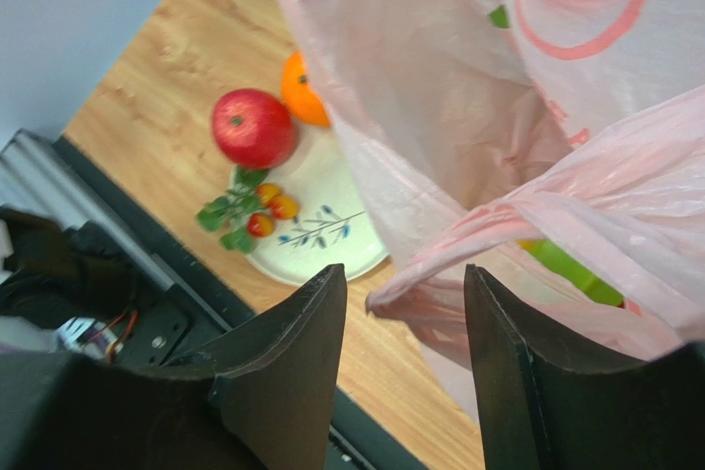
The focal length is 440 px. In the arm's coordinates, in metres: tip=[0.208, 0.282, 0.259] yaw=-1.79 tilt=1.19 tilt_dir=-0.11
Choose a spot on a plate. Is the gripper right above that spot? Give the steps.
Plate: at (330, 236)
Where the gripper would land: (482, 328)
Gap right in the picture ≈ -0.138 m
Gap up in the picture ≈ 0.088 m
Picture right, in the arm's axes = (cos(yaw), sin(yaw)) = (cos(-1.79), sin(-1.79)) = (-0.217, -0.976)
Picture up, in the arm's axes = (-sin(yaw), cos(yaw)) = (0.976, -0.217)
Move = gap right × picture right + gap up × picture up = -0.138 × (-0.217, -0.976) + 0.088 × (0.976, -0.217) = (0.116, 0.116) m
Goal = tip + move = (0.208, 0.282) + (0.116, 0.116) = (0.324, 0.398) m
Length of the move = √(0.116² + 0.116²) = 0.164 m
Lined up (within 0.02 m)? 0.164 ≥ 0.02, so no
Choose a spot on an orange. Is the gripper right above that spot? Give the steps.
Orange: at (302, 101)
Where the gripper would land: (482, 328)
Gap right in the picture ≈ -0.140 m
Gap up in the picture ≈ 0.196 m
Picture right, in the arm's axes = (cos(yaw), sin(yaw)) = (cos(-1.79), sin(-1.79)) = (-0.217, -0.976)
Picture up, in the arm's axes = (-sin(yaw), cos(yaw)) = (0.976, -0.217)
Move = gap right × picture right + gap up × picture up = -0.140 × (-0.217, -0.976) + 0.196 × (0.976, -0.217) = (0.222, 0.094) m
Goal = tip + move = (0.208, 0.282) + (0.222, 0.094) = (0.430, 0.376) m
Length of the move = √(0.222² + 0.094²) = 0.241 m
Lined up (within 0.02 m)? 0.241 ≥ 0.02, so no
